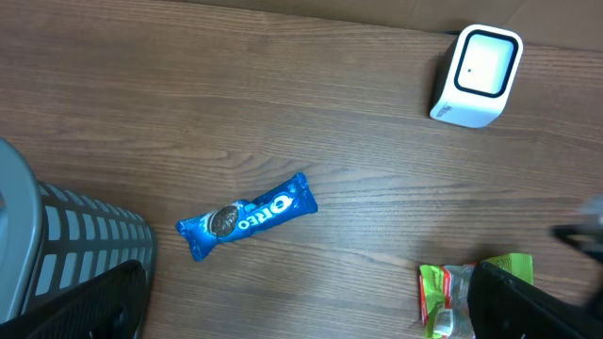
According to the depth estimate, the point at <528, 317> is 0.06 meters from the camera.
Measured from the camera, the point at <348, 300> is 0.43 meters away.
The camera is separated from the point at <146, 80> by 0.49 meters.
